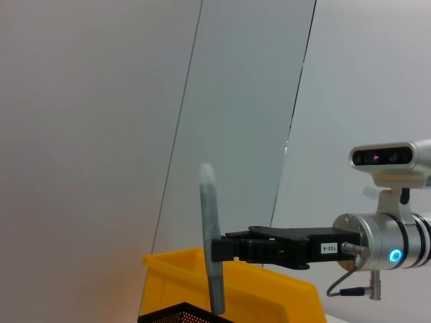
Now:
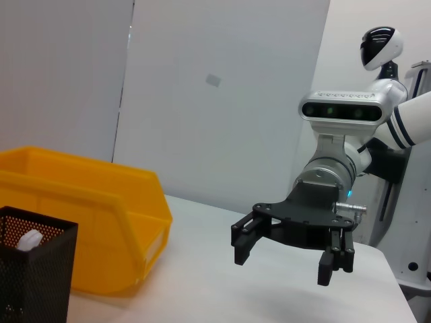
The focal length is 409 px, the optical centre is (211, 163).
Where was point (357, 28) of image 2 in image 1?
out of view
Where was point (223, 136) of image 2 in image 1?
hidden
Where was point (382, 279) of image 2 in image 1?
out of view
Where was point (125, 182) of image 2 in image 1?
[283, 291]
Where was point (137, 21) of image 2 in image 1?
[294, 137]
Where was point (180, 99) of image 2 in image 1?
[335, 210]
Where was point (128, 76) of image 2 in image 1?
[282, 186]
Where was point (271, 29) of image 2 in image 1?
out of view
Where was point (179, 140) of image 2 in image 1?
hidden
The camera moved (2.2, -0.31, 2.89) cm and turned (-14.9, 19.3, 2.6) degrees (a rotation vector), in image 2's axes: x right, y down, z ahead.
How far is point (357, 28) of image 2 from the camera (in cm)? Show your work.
In image 1: out of view, so can't triangulate
Depth ≈ 240.1 cm
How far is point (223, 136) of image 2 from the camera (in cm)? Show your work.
In image 1: hidden, so can't triangulate
Depth ≈ 88.3 cm
